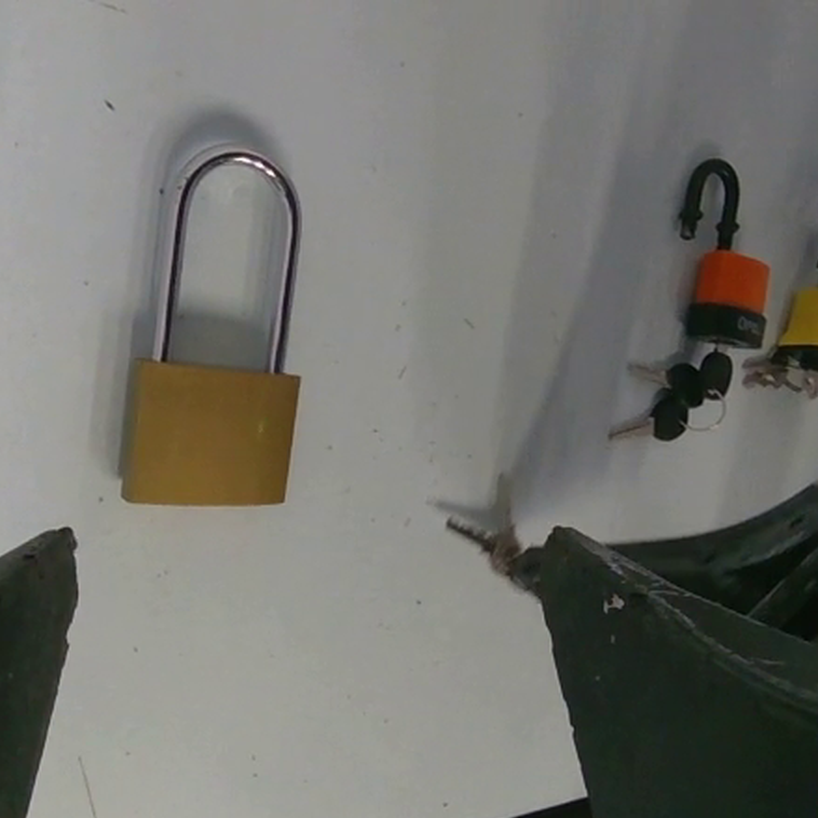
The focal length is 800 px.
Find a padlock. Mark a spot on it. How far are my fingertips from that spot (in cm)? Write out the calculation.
Where the fingertips would meet: pixel (306, 551), depth ≈ 14.9 cm
Padlock: pixel (213, 414), depth ≈ 25.5 cm
Forward = object depth - fingertip depth = 25.5 - 14.9 = 10.6 cm
Right of the fingertips ≈ -3.1 cm
Down from the fingertips ≈ -3.0 cm
Distance = √(forward² + right² + down²) = √(10.6² + (-3.1)² + (-3.0)²) = 11.4 cm
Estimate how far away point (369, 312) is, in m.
0.30
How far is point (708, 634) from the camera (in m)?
0.09
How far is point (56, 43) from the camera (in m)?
0.22
